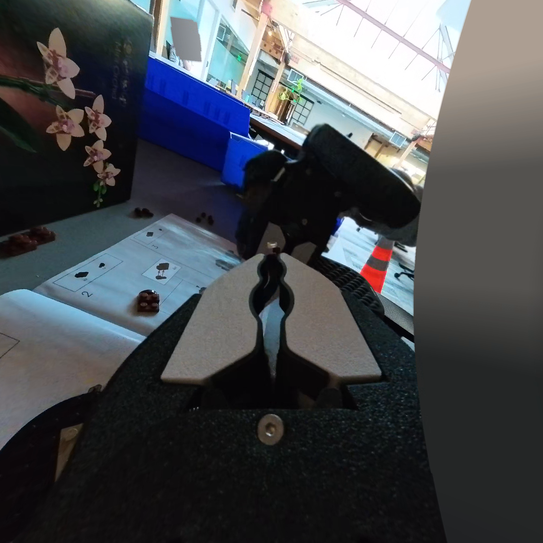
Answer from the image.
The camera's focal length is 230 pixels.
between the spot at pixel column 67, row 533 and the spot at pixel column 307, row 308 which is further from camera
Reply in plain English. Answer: Of the spot at pixel column 67, row 533 and the spot at pixel column 307, row 308, the more remote from the camera is the spot at pixel column 307, row 308.
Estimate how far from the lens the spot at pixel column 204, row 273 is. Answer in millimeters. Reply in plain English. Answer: The z-distance from the camera to the spot at pixel column 204, row 273 is 265 mm.
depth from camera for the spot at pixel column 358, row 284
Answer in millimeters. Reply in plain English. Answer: The distance between the lens and the spot at pixel column 358, row 284 is 394 mm.
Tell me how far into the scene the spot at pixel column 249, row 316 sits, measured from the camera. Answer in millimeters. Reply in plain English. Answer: The distance from the camera to the spot at pixel column 249, row 316 is 84 mm.
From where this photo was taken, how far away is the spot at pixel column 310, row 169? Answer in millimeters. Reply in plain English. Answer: The camera is separated from the spot at pixel column 310, row 169 by 194 mm.
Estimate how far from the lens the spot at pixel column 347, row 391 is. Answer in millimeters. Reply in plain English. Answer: Seen from the camera, the spot at pixel column 347, row 391 lies at a depth of 61 mm.
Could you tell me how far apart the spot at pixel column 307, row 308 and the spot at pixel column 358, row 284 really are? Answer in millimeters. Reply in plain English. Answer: In the real scene, the spot at pixel column 307, row 308 and the spot at pixel column 358, row 284 are separated by 335 mm, point to point.
